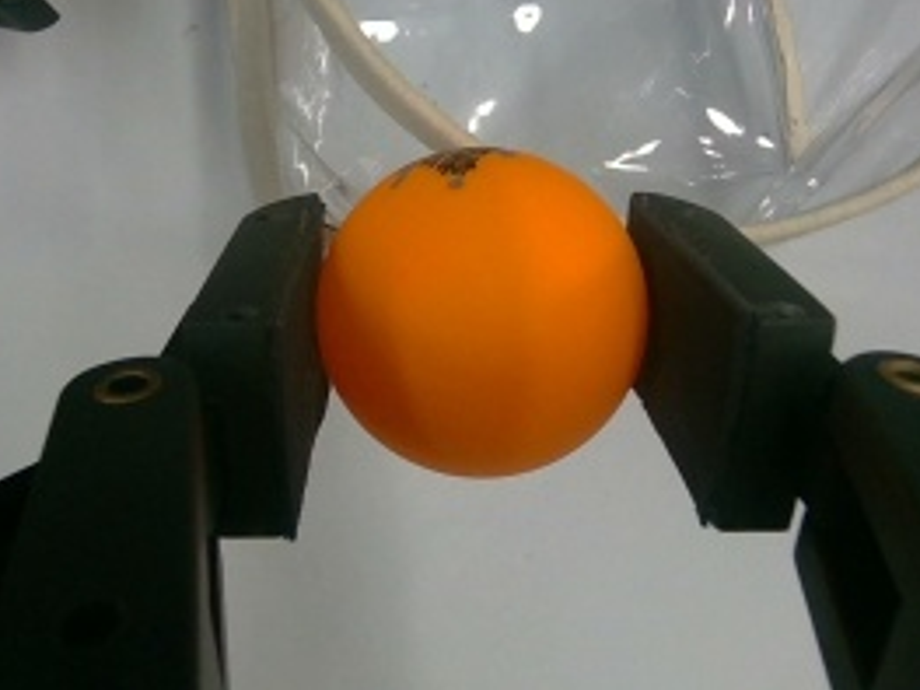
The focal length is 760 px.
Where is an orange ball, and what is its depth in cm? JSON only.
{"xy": [480, 313], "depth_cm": 8.7}
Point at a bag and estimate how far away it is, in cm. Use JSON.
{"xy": [662, 12], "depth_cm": 34.5}
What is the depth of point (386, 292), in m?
0.091
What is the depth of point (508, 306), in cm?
8.7
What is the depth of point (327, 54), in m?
0.350
